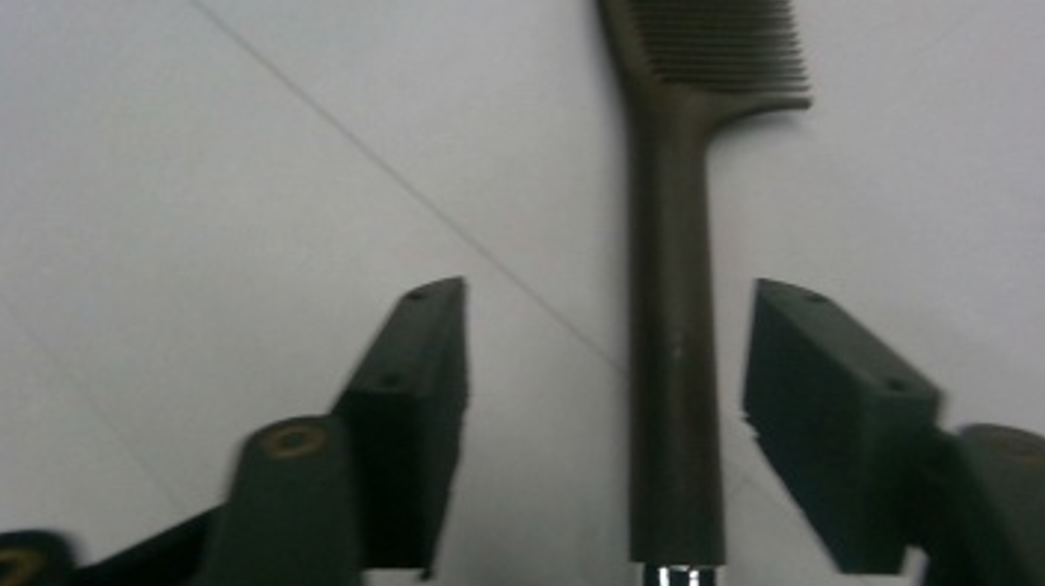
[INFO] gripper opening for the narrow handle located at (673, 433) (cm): 1.7
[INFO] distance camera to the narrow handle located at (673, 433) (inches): 5.2
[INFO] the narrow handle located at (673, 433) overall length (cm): 9.7
